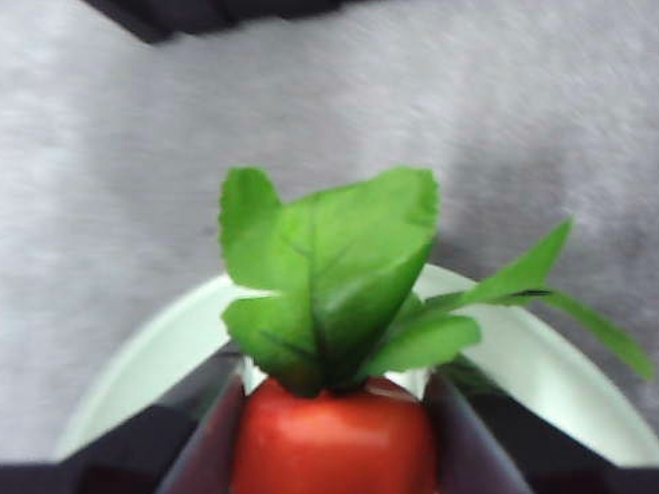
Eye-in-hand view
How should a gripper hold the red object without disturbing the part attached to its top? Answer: Grip it gently around its red sides and keep clear of the part on top.
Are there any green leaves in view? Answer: Yes, there are.
What's the range from the camera to the surface at column 54, row 97 in m? Answer: Roughly 0.299 m.
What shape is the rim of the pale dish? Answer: The rim of the pale dish is curved, like part of a circle.
